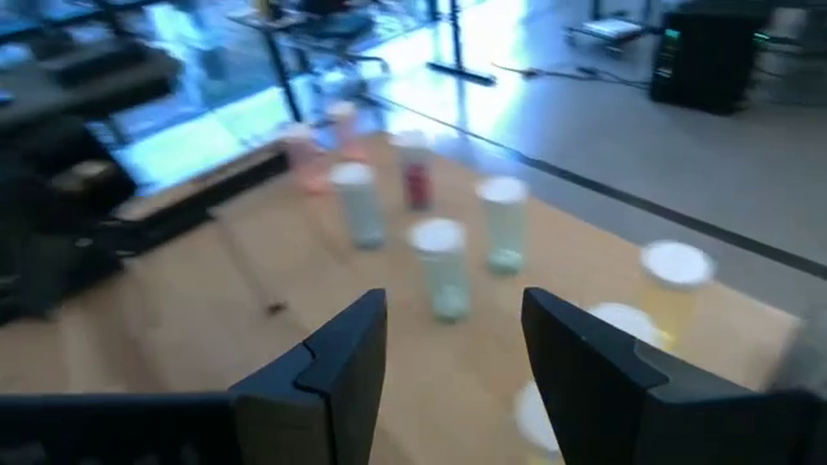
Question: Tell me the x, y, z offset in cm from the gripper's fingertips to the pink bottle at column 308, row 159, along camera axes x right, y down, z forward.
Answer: (-11.1, -8.2, 25.9)

